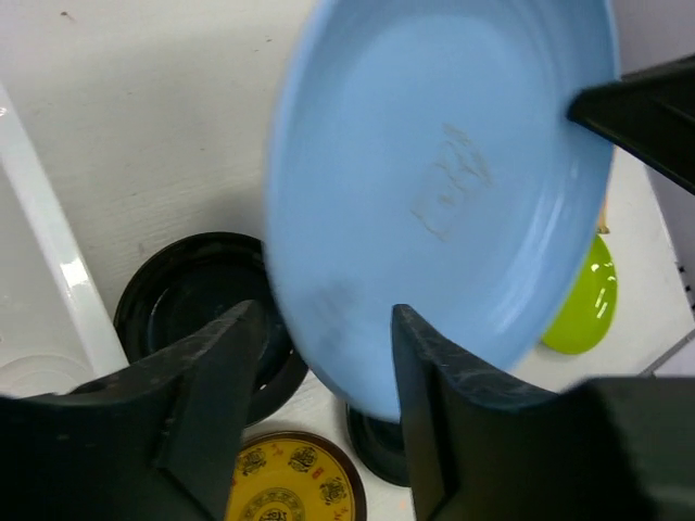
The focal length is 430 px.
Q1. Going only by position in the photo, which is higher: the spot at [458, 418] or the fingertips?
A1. the fingertips

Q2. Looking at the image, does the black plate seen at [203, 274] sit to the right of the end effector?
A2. no

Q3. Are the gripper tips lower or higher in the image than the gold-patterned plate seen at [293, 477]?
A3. higher

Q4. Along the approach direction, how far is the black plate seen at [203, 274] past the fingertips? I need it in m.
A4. approximately 0.120 meters

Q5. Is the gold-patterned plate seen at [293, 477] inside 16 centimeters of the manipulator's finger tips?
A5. no

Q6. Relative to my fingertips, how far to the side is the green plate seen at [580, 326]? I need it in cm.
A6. right by 27.8 centimeters

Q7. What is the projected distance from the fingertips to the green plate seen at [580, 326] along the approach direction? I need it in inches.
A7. approximately 6.7 inches

